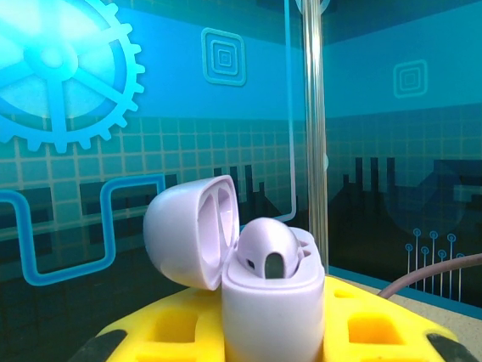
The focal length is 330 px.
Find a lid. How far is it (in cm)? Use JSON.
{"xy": [192, 217], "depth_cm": 6.7}
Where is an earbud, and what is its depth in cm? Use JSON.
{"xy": [269, 252], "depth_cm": 6.2}
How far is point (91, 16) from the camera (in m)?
0.54
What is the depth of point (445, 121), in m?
0.68
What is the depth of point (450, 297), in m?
0.71
